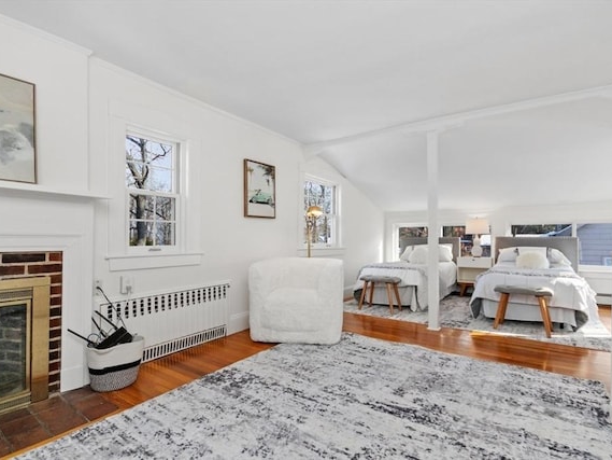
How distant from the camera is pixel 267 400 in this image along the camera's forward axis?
213 cm

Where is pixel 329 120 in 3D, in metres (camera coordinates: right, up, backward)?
(0.28, 1.28, -3.82)

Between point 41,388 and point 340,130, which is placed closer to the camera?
point 41,388

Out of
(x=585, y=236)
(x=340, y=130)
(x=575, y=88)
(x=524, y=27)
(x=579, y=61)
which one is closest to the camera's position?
(x=524, y=27)

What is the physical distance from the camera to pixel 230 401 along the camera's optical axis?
2.13m

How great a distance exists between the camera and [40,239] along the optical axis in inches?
89.0

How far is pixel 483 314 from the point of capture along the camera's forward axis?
4.21 meters

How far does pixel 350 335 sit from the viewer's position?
3.45 metres

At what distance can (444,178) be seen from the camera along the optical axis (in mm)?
5234

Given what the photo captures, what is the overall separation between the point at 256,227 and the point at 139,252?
1404 millimetres

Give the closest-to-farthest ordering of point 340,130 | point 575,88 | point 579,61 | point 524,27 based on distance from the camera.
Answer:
point 524,27 < point 579,61 < point 575,88 < point 340,130

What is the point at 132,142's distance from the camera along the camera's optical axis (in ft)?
9.88

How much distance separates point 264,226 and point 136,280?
1649mm

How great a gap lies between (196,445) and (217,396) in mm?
488

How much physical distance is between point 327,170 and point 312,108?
1.88 meters

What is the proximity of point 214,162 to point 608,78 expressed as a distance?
3674 millimetres

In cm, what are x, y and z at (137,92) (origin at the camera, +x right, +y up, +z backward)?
(-146, 119, -289)

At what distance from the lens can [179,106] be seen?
3.21 meters

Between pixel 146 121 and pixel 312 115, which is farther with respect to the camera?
pixel 312 115

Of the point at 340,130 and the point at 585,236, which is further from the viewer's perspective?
the point at 585,236

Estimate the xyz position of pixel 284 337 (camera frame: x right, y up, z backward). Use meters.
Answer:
(-0.21, -1.05, -3.22)

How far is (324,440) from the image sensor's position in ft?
5.64

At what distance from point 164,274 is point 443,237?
5.32 metres
